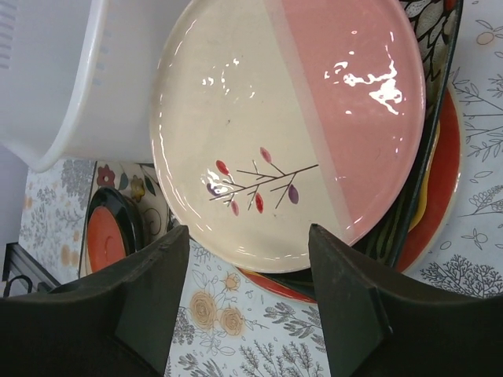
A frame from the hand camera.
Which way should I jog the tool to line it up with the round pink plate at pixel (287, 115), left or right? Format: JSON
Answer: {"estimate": "right"}
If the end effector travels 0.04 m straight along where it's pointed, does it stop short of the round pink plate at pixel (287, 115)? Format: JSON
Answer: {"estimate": true}
